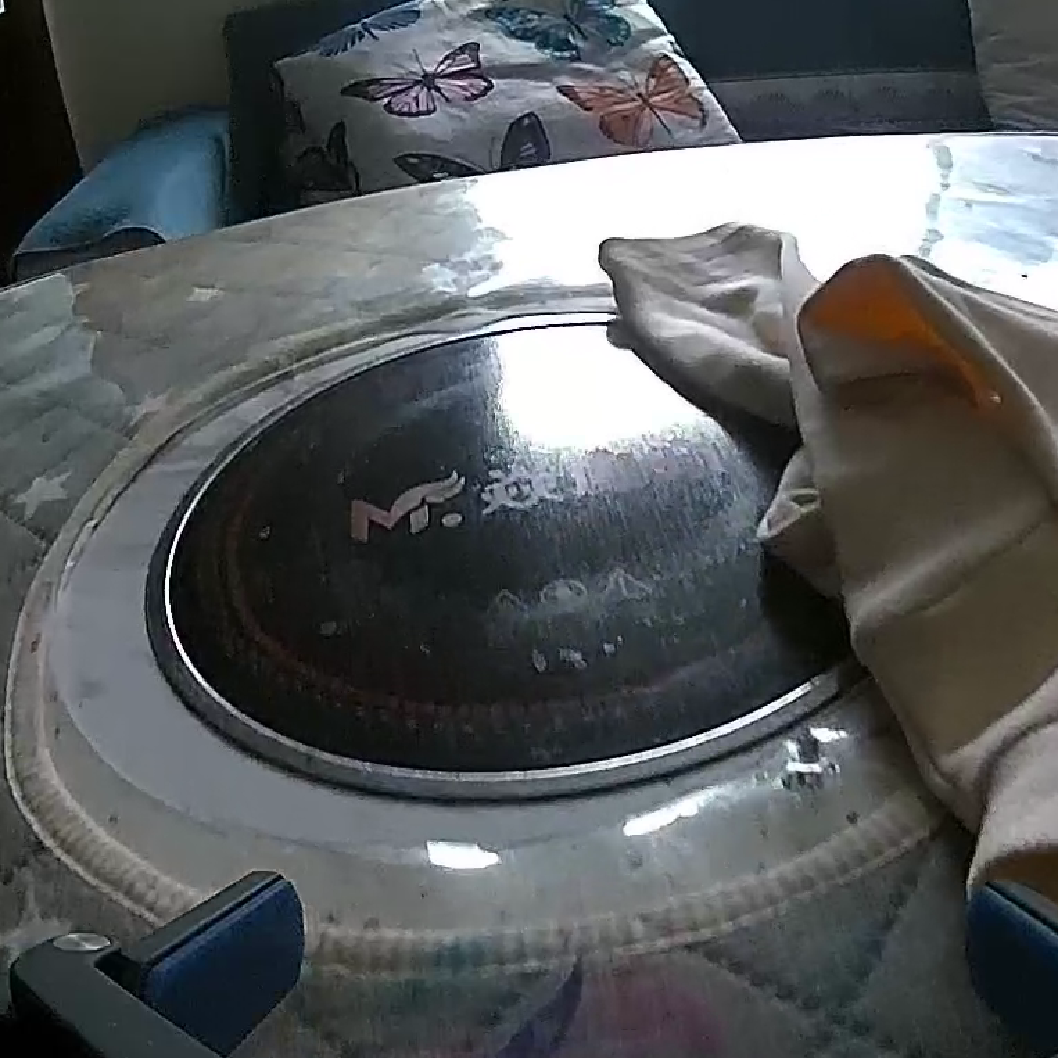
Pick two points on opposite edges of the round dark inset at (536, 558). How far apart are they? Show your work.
True size ≈ 18.0 cm
Edge pixels: (154, 649), (768, 503)
Size in pixels = √((768 − 154)² + (649 − 503)²) = 631 px
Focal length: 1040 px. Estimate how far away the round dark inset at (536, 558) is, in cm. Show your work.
Distance = focal length × true size ÷ size in pixels = 1040 × 18.0 ÷ 631 = 29.7 cm
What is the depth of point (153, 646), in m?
0.270
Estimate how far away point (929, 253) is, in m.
0.438
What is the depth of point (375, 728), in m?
0.241
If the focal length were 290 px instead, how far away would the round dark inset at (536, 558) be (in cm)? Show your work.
Distance = focal length × true size ÷ size in pixels = 290 × 18.0 ÷ 631 = 8.3 cm
